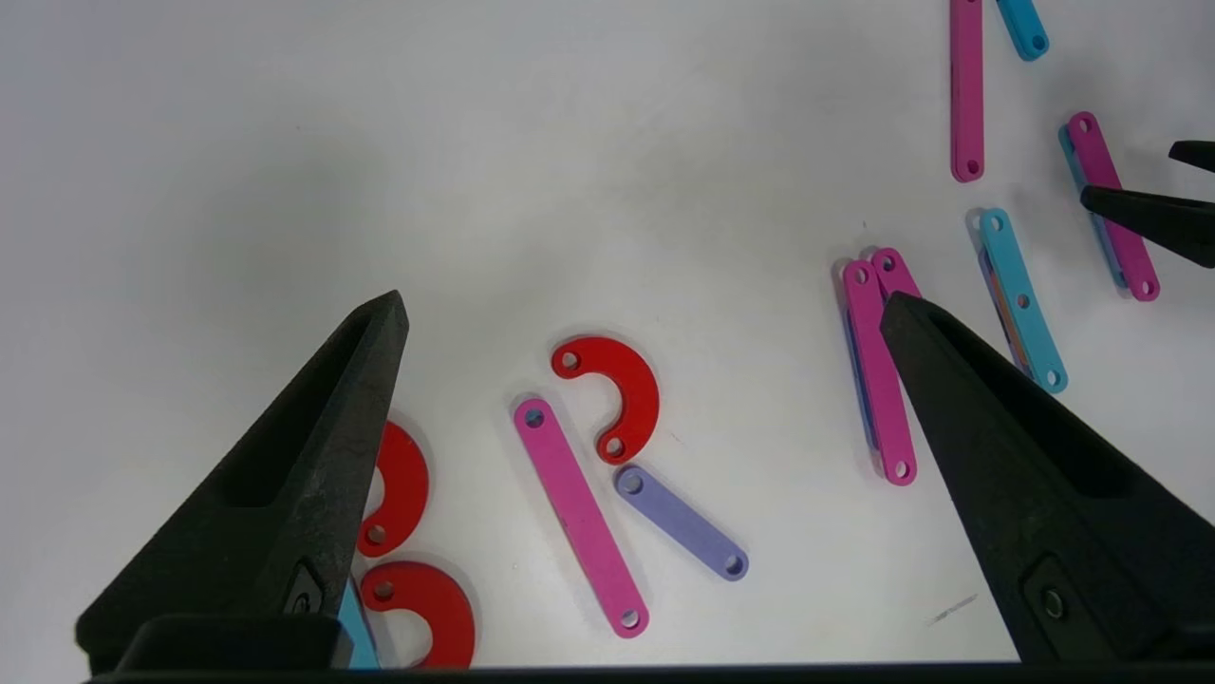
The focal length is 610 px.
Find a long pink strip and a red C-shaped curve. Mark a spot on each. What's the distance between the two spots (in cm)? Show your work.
Long pink strip: pixel (862, 288), depth ≈ 34.9 cm
Red C-shaped curve: pixel (588, 354), depth ≈ 32.1 cm
Difference across the image ≈ 16.0 cm
Depth difference = 34.9 - 32.1 = 2.8 cm
Distance = sqrt(difference across the image^2 + depth difference^2) = sqrt(16.0^2 + 2.8^2) = 16.2 cm
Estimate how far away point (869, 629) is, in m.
0.346
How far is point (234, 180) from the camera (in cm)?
29.7
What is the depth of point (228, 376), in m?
0.289
